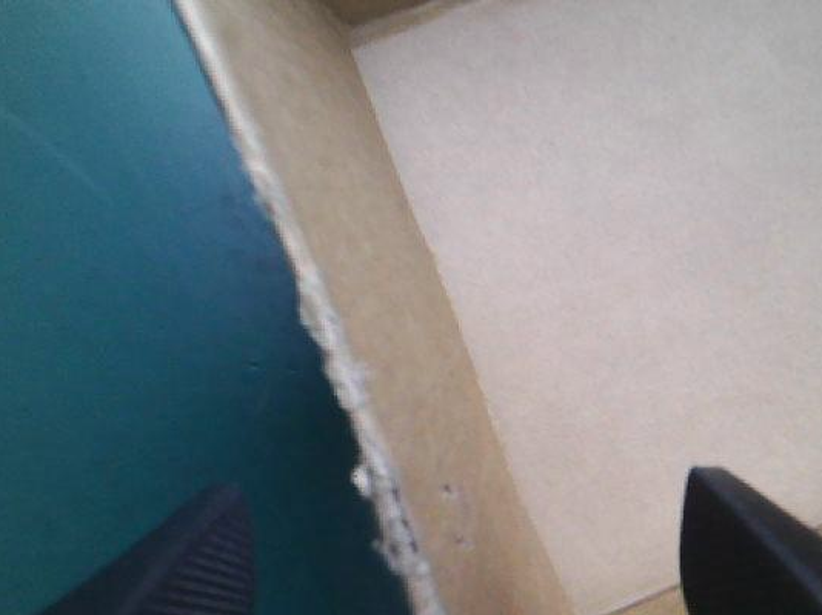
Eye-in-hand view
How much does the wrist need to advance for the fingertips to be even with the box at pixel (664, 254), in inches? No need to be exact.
Approximately 4 in.
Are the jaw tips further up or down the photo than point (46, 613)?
Up.
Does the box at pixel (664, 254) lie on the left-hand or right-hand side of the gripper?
Right.
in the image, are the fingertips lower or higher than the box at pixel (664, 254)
Lower.
